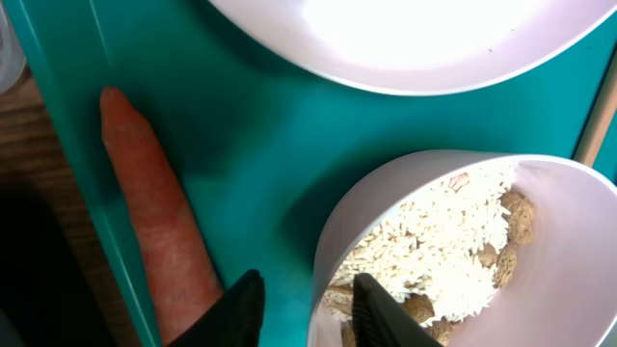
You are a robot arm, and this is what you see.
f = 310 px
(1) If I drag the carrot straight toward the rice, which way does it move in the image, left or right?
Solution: right
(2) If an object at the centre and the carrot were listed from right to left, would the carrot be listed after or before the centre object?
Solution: after
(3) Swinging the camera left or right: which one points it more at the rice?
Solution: right
